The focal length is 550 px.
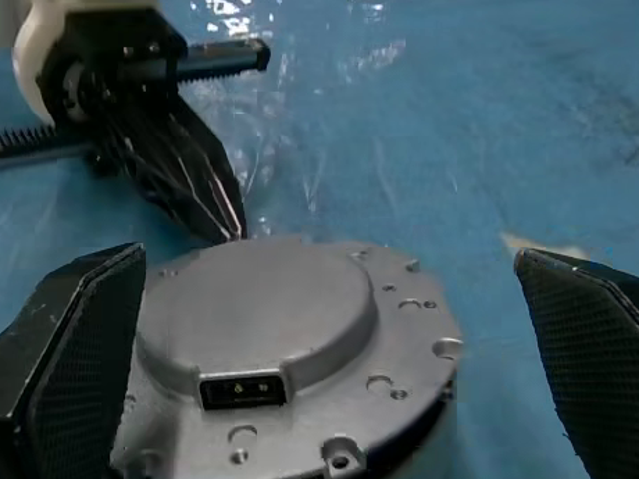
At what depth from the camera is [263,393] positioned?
0.336 feet

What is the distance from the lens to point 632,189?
0.24 metres

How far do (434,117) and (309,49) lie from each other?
0.10m

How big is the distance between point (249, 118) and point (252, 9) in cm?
14.2

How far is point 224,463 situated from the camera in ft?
0.31

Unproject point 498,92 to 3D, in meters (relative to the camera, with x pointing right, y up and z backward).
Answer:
(0.096, 0.080, -0.300)

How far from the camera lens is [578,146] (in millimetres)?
266

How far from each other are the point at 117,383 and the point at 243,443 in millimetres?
26

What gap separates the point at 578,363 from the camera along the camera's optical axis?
0.09 metres

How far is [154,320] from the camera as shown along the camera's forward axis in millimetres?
115

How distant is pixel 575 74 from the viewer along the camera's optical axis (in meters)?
0.31

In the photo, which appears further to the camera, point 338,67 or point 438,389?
point 338,67

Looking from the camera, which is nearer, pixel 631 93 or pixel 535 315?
pixel 535 315

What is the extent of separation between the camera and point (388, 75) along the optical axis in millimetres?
315

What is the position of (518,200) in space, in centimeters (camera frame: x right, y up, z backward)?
(8.5, 1.7, -24.0)

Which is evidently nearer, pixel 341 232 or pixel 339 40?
pixel 341 232

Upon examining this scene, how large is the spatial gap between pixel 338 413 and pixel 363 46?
0.28 m
